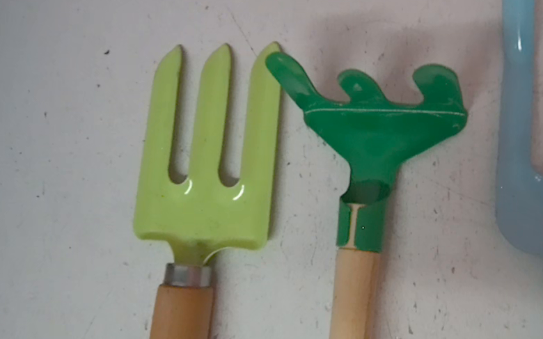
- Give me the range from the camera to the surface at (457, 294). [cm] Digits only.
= 17
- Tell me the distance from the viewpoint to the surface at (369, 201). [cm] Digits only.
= 18
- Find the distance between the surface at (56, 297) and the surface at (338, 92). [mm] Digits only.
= 174
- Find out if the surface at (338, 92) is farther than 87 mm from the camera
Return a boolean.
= True
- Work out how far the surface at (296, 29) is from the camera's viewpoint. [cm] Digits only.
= 23
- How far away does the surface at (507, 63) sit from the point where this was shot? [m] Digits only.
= 0.17
